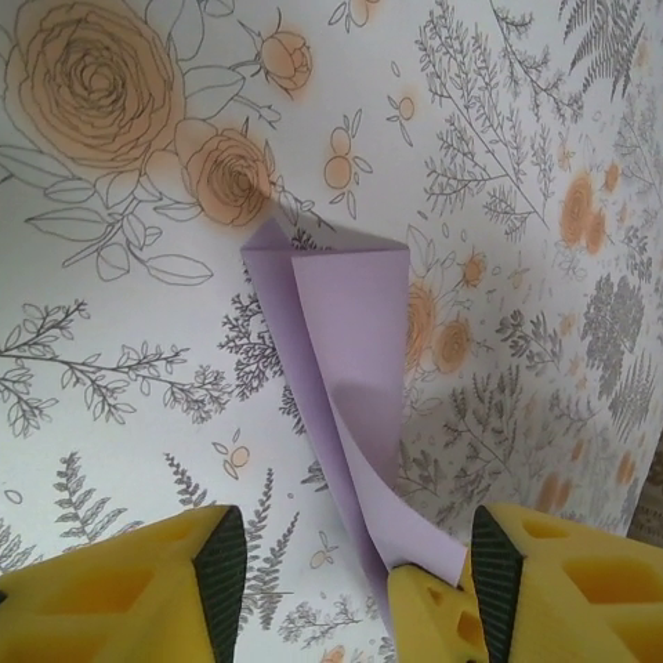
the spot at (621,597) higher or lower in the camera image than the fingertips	lower
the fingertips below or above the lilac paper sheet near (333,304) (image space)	below
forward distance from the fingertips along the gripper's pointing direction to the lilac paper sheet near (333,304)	0.106 metres
